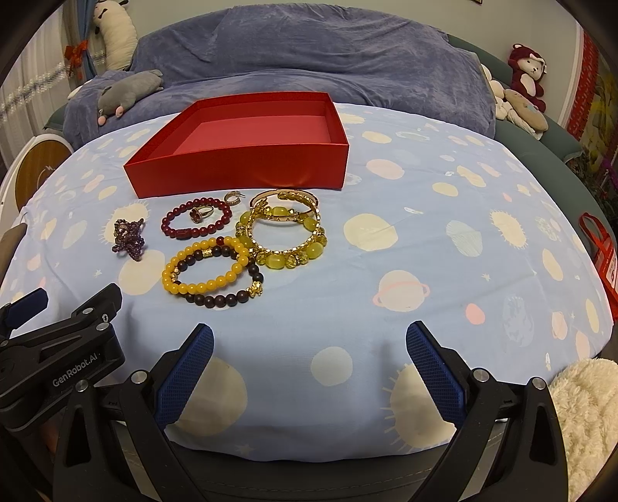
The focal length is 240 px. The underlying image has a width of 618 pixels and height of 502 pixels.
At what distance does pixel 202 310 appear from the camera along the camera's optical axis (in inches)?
5.85

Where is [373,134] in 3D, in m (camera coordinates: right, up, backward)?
(0.101, 0.201, -0.337)

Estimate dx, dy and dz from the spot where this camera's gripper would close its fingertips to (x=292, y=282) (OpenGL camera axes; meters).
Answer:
(-0.013, 0.021, -0.036)

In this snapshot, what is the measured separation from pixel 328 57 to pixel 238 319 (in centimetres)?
132.0

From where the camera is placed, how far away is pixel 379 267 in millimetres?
175

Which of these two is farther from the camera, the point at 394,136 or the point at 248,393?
the point at 394,136

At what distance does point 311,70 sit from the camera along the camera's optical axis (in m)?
0.939

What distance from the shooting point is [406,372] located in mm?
127

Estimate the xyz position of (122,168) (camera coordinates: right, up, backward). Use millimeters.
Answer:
(-305, 148, -278)

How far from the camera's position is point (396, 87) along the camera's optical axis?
80.8cm

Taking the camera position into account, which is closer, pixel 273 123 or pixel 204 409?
pixel 204 409

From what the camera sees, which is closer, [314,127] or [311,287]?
[311,287]

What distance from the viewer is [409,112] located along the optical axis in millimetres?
785

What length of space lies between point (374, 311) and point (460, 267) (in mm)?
95

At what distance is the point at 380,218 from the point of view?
210 millimetres

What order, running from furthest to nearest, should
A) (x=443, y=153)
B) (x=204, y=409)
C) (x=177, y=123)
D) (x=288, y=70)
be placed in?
1. (x=288, y=70)
2. (x=443, y=153)
3. (x=177, y=123)
4. (x=204, y=409)

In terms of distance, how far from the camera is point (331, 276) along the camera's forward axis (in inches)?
6.68

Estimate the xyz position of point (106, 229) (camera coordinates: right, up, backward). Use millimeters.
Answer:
(-226, 33, -193)

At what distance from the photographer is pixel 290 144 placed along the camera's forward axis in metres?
0.192

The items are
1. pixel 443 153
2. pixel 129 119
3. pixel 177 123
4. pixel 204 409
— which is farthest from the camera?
pixel 129 119

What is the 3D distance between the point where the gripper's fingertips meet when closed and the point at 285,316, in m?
0.026

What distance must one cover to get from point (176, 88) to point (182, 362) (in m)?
1.360

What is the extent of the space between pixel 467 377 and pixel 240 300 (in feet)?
0.444

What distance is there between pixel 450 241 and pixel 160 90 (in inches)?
61.42

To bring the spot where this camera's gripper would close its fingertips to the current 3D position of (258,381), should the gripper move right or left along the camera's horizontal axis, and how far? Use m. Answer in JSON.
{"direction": "left", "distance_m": 0.031}

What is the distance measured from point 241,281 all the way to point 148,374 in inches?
4.11

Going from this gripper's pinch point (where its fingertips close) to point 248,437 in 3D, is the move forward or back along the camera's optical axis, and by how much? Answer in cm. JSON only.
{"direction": "back", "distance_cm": 2.8}
